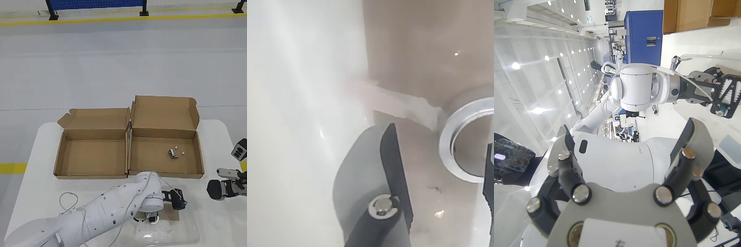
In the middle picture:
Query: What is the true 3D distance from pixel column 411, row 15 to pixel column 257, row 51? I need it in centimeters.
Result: approx 6.9 cm
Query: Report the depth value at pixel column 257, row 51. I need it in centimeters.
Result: Estimated at 13.7 cm.
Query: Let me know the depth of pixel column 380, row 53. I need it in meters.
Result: It's roughly 0.125 m from the lens.
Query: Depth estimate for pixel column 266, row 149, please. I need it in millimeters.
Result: That's 168 mm.
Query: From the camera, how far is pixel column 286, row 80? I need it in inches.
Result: Close to 5.6 in.
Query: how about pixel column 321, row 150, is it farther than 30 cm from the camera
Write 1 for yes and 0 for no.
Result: 0
